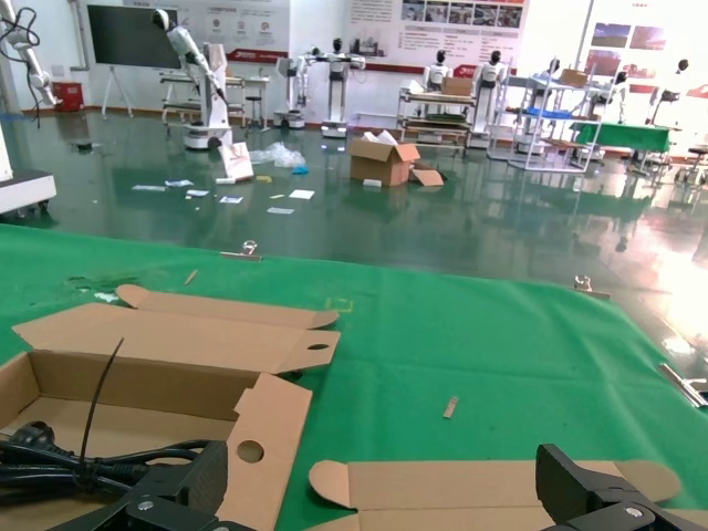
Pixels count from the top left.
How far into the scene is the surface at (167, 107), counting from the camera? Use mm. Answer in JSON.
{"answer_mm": 5452}

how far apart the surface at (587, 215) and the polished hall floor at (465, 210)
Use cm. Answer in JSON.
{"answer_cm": 107.3}

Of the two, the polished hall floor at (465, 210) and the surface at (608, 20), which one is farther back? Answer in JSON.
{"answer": "surface at (608, 20)"}

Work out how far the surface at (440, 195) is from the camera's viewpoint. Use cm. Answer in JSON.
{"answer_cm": 386.6}

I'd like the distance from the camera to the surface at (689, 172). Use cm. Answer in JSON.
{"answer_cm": 488.3}

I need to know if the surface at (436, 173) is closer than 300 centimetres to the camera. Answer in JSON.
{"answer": false}

